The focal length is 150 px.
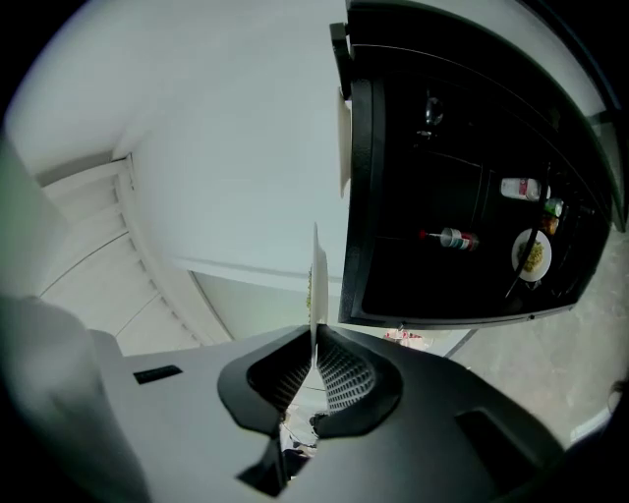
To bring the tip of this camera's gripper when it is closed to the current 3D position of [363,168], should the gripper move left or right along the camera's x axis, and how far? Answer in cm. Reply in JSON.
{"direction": "right", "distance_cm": 6.2}

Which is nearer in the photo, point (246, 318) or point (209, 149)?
point (209, 149)

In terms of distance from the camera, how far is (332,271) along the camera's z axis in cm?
69.4

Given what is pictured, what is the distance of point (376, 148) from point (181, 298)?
2.048 meters

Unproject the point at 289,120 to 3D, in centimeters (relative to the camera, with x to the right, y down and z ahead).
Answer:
(-9.1, -45.4, 40.8)

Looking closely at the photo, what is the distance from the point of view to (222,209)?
0.654 meters

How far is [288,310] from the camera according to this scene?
3.740 ft

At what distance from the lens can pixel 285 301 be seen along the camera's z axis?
3.532 feet

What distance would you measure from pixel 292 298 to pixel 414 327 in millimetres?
907

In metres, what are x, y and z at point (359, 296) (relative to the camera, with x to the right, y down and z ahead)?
(0.072, 0.074, 0.237)

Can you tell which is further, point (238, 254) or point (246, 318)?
point (246, 318)

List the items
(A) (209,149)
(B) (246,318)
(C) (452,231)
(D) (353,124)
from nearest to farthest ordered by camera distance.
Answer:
1. (D) (353,124)
2. (C) (452,231)
3. (A) (209,149)
4. (B) (246,318)

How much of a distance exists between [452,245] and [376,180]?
437mm

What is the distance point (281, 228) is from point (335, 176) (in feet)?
1.021

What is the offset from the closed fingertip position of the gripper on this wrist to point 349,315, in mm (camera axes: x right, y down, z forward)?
(69, 66, 154)

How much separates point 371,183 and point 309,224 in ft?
1.464

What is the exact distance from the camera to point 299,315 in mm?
1142

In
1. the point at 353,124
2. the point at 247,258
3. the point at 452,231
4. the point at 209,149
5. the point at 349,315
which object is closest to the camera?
the point at 353,124

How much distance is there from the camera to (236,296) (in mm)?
1235

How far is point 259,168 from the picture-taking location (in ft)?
1.699

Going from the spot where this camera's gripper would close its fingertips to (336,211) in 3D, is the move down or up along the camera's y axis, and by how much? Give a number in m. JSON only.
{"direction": "up", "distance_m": 0.205}

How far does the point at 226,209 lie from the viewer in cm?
64.8

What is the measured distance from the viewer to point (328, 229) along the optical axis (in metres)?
0.589

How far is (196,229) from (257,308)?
838 mm

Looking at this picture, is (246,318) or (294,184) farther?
(246,318)

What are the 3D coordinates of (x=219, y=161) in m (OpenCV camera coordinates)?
(-0.426, -0.401, 0.530)

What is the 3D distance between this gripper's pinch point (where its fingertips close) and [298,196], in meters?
0.519
